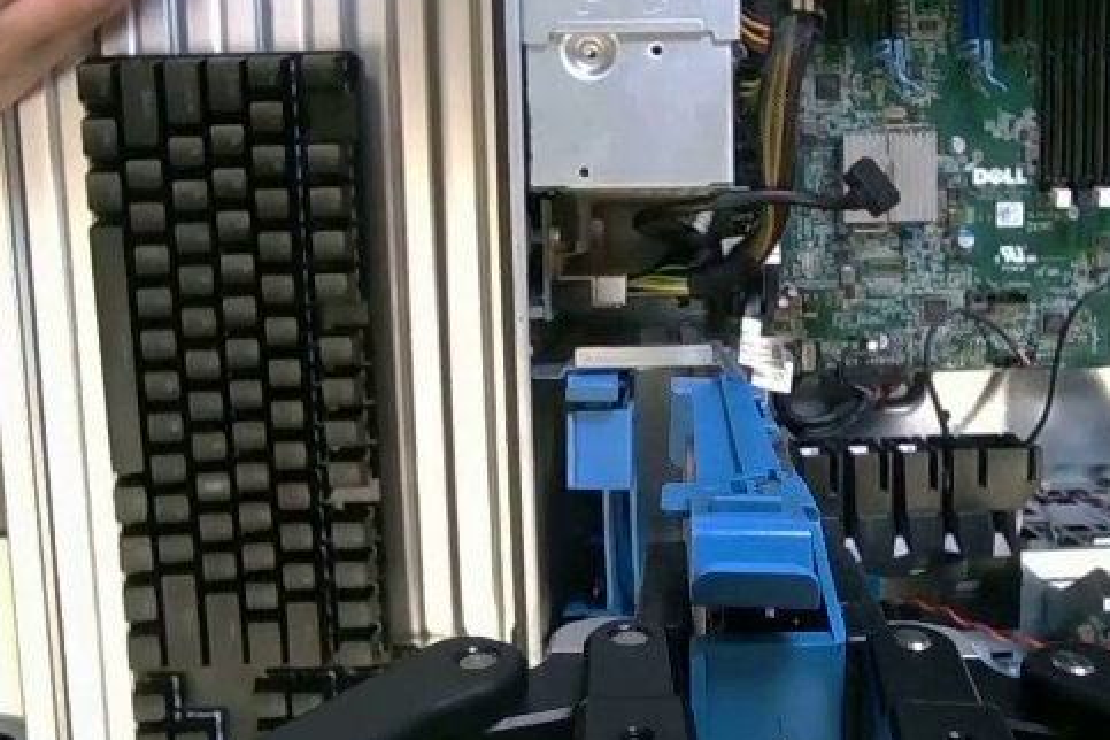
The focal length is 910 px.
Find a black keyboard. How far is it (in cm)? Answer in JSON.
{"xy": [224, 182], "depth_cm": 40.4}
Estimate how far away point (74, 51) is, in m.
0.43
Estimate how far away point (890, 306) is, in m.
0.44
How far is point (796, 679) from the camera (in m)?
0.12
